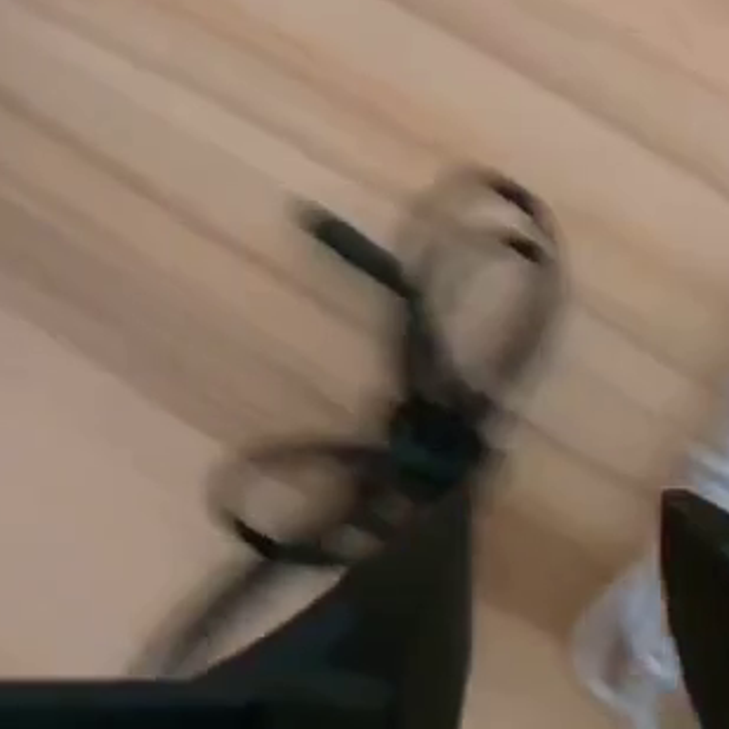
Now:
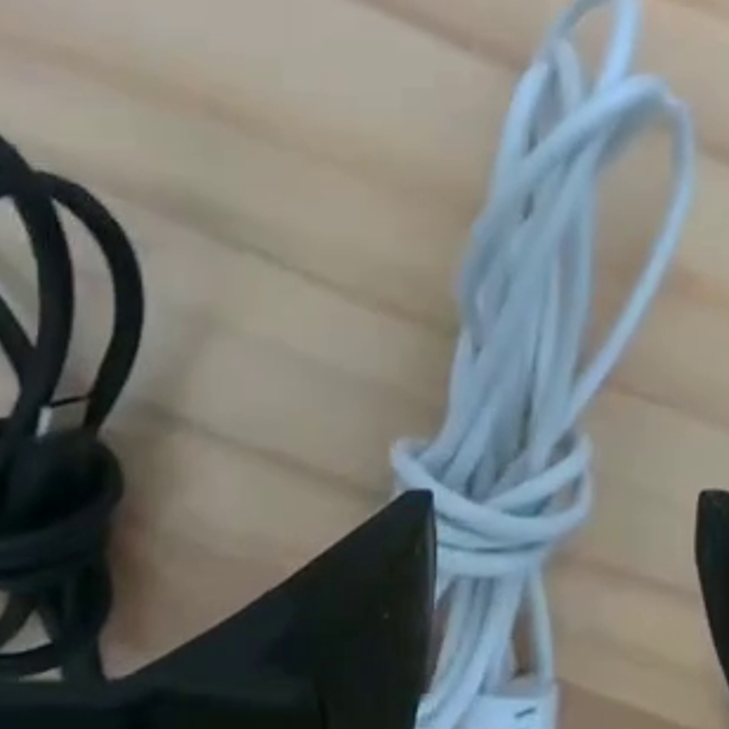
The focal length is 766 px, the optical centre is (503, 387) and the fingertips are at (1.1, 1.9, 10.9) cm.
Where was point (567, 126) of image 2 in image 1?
out of view
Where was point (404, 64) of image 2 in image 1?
[706, 211]
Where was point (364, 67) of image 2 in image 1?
[679, 207]
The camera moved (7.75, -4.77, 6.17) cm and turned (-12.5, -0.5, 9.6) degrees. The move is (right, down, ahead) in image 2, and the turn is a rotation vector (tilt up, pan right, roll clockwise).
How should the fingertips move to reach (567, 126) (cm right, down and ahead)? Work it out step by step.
Match in image 1: out of view, so can't triangulate
Estimated depth ~ 12.5 cm
Right of the camera = (x - centre x) * depth / focal length = (567 - 503) * 12.5 / 766 = 1.0 cm
Down from the camera = (y - centre y) * depth / focal length = (126 - 387) * 12.5 / 766 = -4.3 cm
From the fingertips = (right, down, depth) - fingertips = (1.0, -4.3, 12.5) - (1.1, 1.9, 10.9) = (-0.1, -6.2, 1.6) cm
If I closed now, would that point be between the fingertips? no
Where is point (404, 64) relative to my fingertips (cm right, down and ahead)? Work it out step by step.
Match in image 1: (706, 211)
Lens distortion: small
Without the rotation = (706, 211) rotated by (12.5, 0.5, -9.6) degrees = (681, -13)
Shift in x = 681 - 404 = 277 px
Pixels from centre = 681 - 503 = 178 px
Depth = (focal length * move right - pixels from centre * move ahead) / shift = (766 * 7.75 - 178 * 6.17) / 277 = (5936.5 - 1098.26) / 277 = 4838.24 / 277 = 17.5 cm
Right of the camera = (x - centre x) * depth / focal length = (404 - 503) * 17.5 / 766 = -2.3 cm
Down from the camera = (y - centre y) * depth / focal length = (64 - 387) * 17.5 / 766 = -7.4 cm
From the fingertips = (right, down, depth) - fingertips = (-2.3, -7.4, 17.5) - (1.1, 1.9, 10.9) = (-3.4, -9.3, 6.6) cm
If I closed now, would that point be between the fingertips? no
